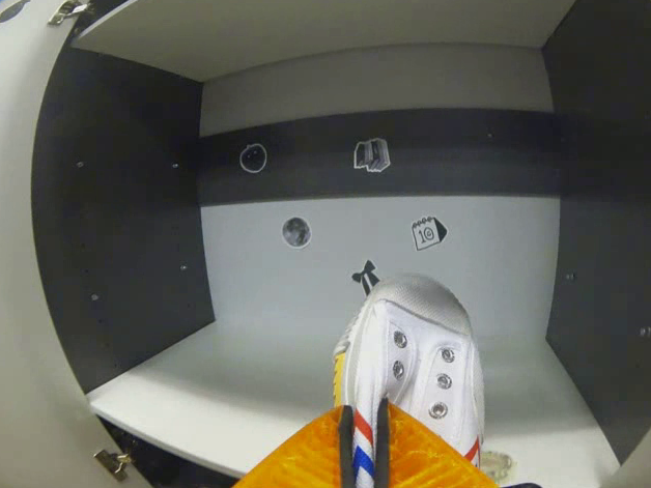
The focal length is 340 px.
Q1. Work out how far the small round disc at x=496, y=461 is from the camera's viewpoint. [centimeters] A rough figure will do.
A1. 17 cm

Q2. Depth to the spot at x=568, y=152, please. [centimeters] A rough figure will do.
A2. 28 cm

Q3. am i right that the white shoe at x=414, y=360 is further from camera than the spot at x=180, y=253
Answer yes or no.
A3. no

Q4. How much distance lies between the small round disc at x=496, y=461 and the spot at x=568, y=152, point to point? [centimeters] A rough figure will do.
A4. 35 cm

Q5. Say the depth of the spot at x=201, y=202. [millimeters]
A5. 474 mm

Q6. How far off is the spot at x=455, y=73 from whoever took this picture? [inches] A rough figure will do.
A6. 13 in

